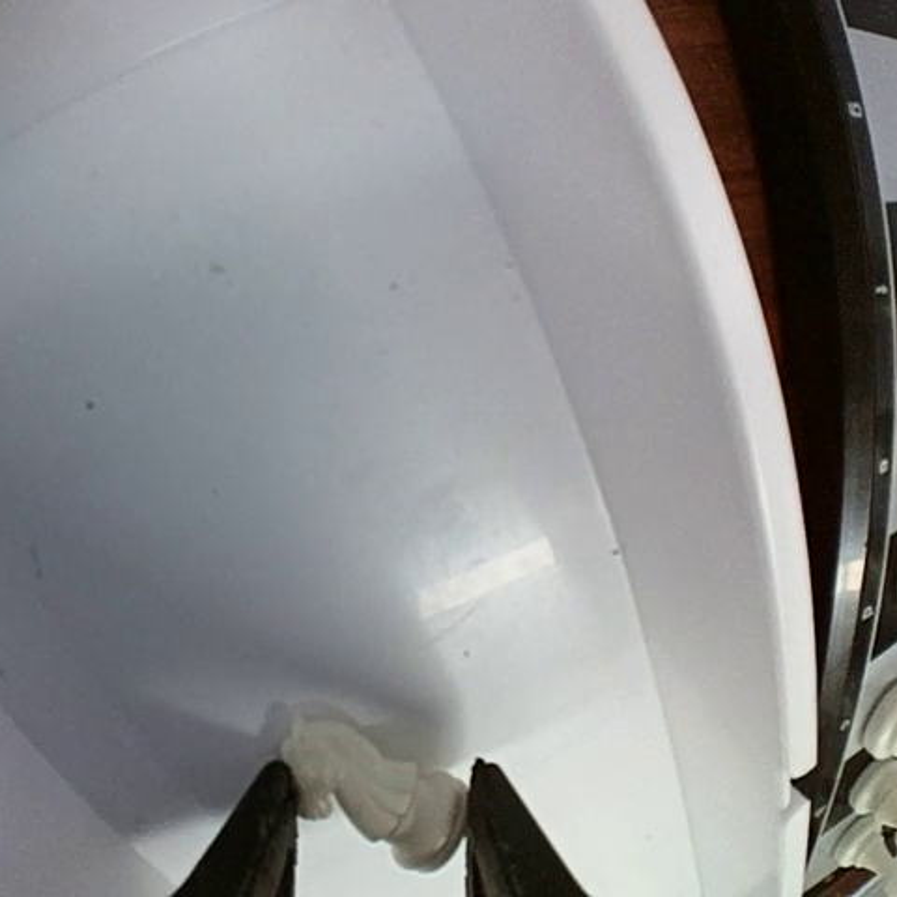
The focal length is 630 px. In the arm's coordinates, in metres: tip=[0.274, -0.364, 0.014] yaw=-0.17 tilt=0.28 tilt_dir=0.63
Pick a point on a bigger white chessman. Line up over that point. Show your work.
Bigger white chessman: at (415, 811)
Spot straight below the gripper: (382, 793)
Offset right in the image ≈ 0.004 m
Offset up in the image ≈ 0.002 m
Image right, in the arm's axes = (cos(yaw), sin(yaw)) = (cos(-0.17), sin(-0.17)) = (0.986, -0.169)
Image up, in the arm's axes = (-sin(yaw), cos(yaw)) = (0.169, 0.986)
Move = offset right × image right + offset up × image up = 0.004 × (0.986, -0.169) + 0.002 × (0.169, 0.986) = (0.004, 0.001) m
Target = tip + move = (0.274, -0.364) + (0.004, 0.001) = (0.278, -0.363) m
Length of the move = √(0.004² + 0.001²) = 0.004 m
Lined up before the move (within 0.02 m)? 0.004 < 0.02, so yes
